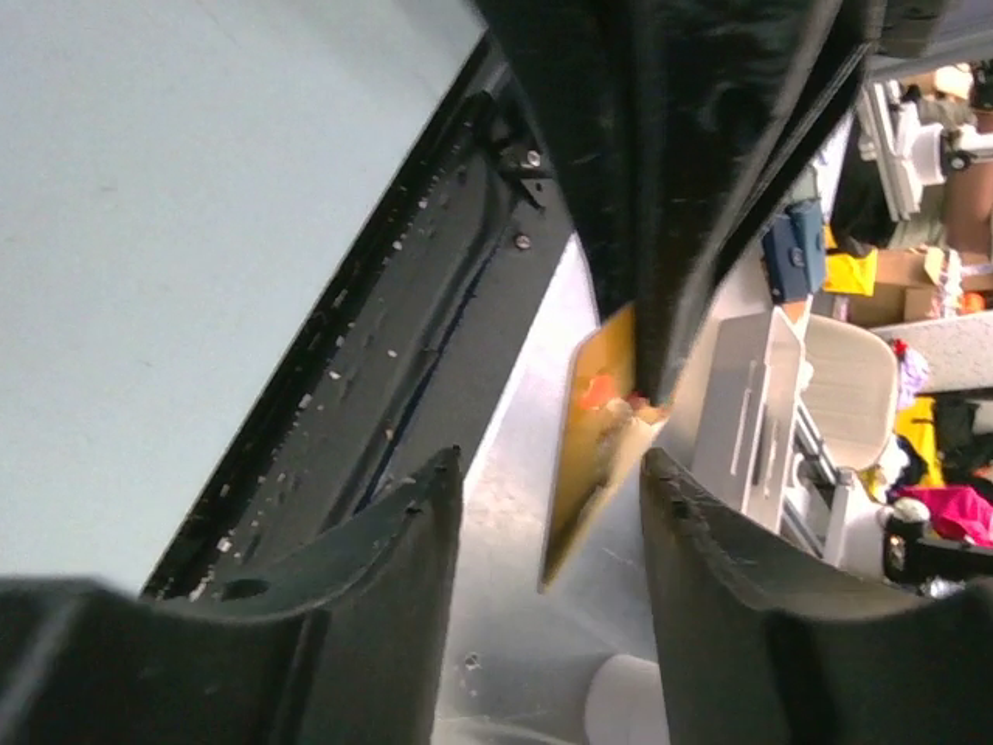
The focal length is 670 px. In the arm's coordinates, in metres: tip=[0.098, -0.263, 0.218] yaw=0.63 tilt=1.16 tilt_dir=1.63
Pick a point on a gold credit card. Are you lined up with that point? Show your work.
Gold credit card: at (613, 422)
Where the gripper would land if it went straight down: (550, 458)
Error right in the image ≈ 0.002 m
Error up in the image ≈ 0.008 m
Image right, in the arm's axes = (cos(yaw), sin(yaw)) = (cos(0.63), sin(0.63)) = (0.808, 0.589)
Image up, in the arm's axes = (-sin(yaw), cos(yaw)) = (-0.589, 0.808)
Move = error right * image right + error up * image up = 0.002 * (0.808, 0.589) + 0.008 * (-0.589, 0.808) = (-0.003, 0.008) m
New position = tip + move = (0.098, -0.263) + (-0.003, 0.008) = (0.095, -0.255) m
Distance to move = sqrt((-0.003)^2 + 0.008^2) = 0.009 m
Lined up (within 0.02 m)? 0.009 < 0.02, so yes
